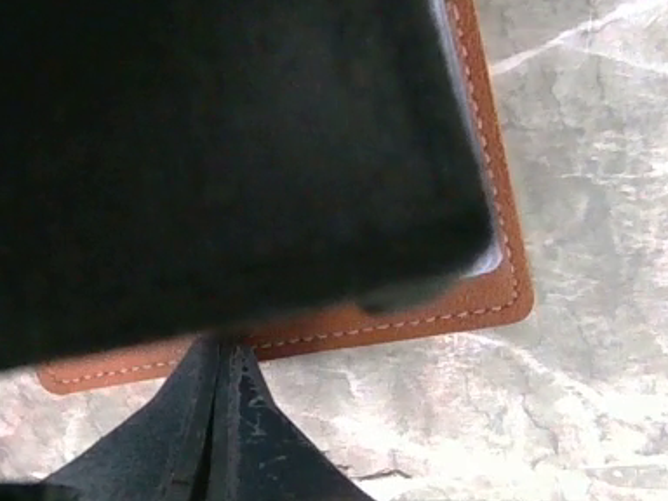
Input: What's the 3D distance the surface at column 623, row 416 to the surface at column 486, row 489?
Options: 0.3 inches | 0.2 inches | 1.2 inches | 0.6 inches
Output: 1.2 inches
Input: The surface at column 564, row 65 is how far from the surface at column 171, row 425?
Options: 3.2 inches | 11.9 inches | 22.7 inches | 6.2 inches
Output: 3.2 inches
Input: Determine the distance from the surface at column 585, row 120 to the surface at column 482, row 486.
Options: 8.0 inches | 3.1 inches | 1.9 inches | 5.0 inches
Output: 3.1 inches
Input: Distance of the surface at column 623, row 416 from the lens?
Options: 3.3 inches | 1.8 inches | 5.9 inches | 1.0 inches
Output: 5.9 inches
